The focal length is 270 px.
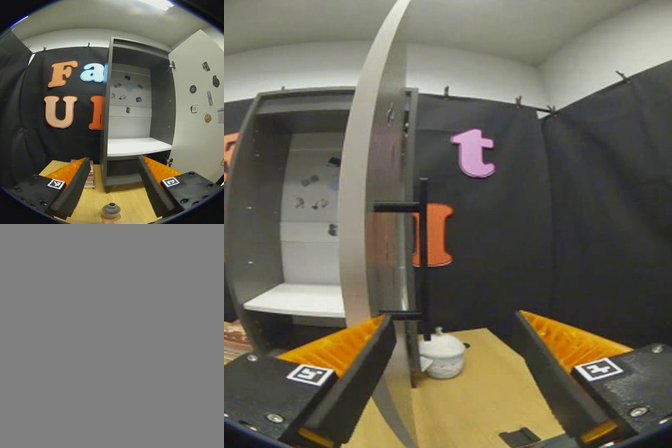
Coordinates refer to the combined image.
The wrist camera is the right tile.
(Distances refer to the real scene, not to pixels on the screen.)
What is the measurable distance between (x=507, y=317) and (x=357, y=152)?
3.763 ft

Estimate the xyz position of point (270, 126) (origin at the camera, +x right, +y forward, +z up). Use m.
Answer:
(-0.450, 0.517, 0.274)

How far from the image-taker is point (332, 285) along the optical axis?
681mm

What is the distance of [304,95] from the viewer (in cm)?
50.9

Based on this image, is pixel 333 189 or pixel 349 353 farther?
pixel 333 189

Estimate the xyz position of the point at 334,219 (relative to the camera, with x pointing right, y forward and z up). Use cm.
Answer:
(-31.2, 68.6, 1.1)

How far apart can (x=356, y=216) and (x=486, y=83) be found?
198.5 cm

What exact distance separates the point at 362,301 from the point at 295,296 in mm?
573

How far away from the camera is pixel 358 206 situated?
127 mm

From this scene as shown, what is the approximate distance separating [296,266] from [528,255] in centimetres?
92.5

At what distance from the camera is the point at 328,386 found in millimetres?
65

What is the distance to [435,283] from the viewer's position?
1.033m

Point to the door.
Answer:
[371,225]

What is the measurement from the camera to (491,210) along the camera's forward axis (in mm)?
1110

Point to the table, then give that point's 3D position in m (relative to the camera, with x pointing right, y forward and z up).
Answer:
(470, 408), at (0.054, 0.470, -0.483)

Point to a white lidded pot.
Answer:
(443,355)

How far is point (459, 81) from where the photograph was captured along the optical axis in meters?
1.637

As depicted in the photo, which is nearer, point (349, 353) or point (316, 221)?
point (349, 353)

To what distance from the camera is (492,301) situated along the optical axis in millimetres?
1089

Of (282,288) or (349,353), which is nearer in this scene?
(349,353)
